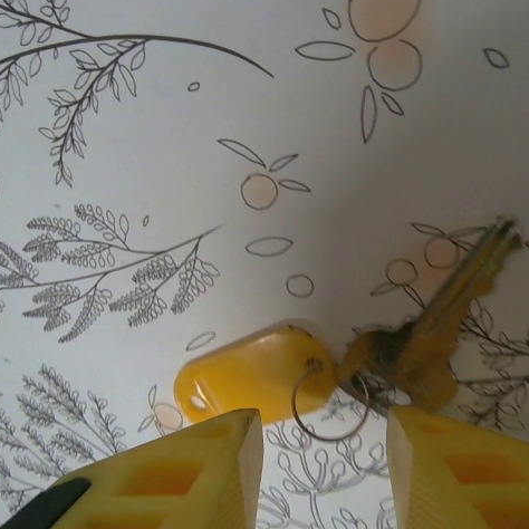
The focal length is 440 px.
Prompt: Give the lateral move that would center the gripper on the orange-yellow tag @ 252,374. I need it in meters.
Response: left 0.018 m

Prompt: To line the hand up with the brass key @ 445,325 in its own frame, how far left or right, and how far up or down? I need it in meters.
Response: right 0.025 m / up 0.021 m

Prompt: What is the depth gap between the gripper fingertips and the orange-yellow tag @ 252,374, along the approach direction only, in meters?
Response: 0.018 m

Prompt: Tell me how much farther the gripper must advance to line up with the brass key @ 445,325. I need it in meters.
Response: 0.007 m

